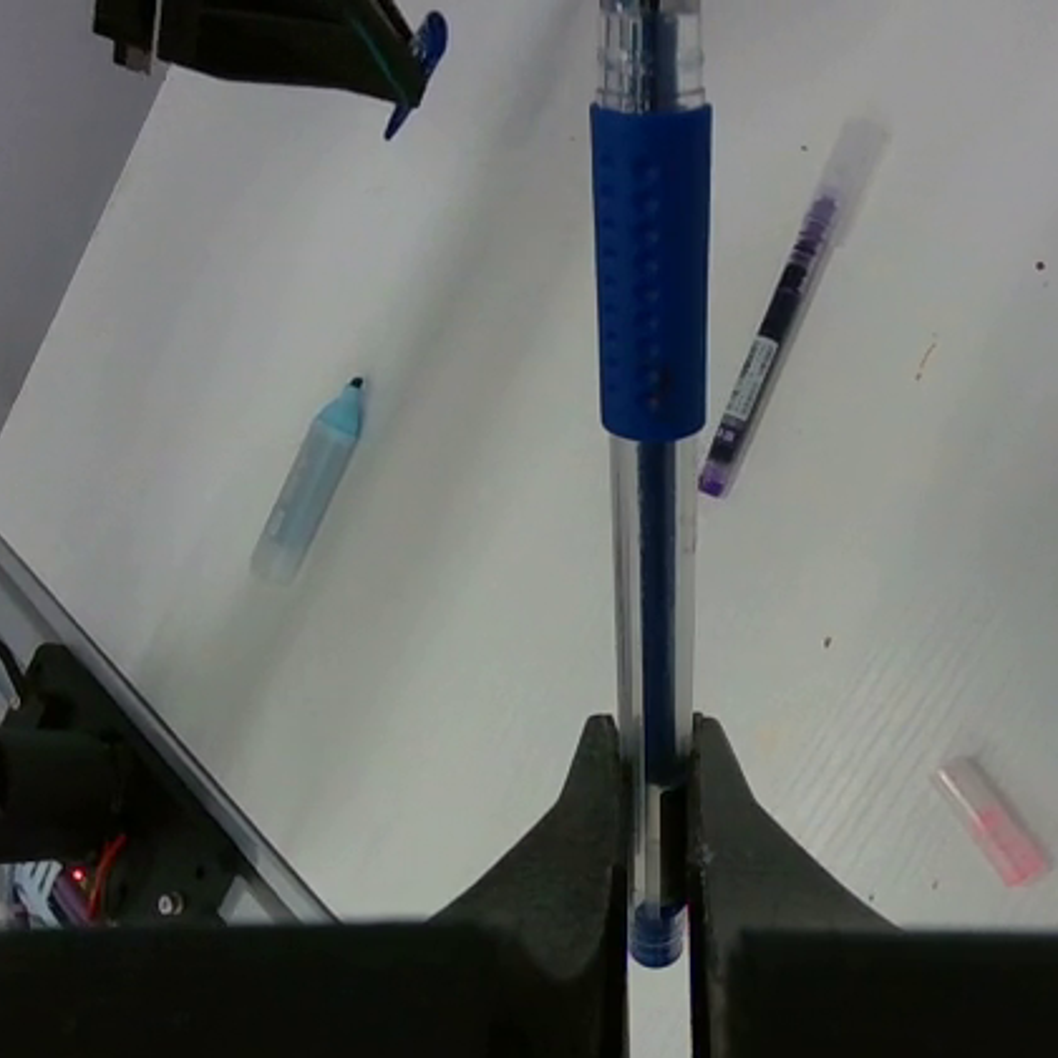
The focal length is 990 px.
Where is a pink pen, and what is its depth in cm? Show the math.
Position in the image: (1018, 857)
Endpoints: (950, 761), (1033, 881)
Span in pixels = √((1033 − 950)² + (881 − 761)²) = 146 px
True span ≈ 4.1 cm
Distance from the camera = focal length × true span ÷ span in pixels = 990 × 4.1 ÷ 146 = 27.8 cm
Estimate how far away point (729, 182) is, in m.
0.374
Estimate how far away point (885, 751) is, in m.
0.311
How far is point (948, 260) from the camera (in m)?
0.327
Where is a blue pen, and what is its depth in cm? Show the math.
Position in the image: (318, 467)
Endpoints: (268, 580), (359, 378)
Span in pixels = √((359 − 268)² + (580 − 378)²) = 222 px
True span ≈ 10.3 cm
Distance from the camera = focal length × true span ÷ span in pixels = 990 × 10.3 ÷ 222 = 45.9 cm
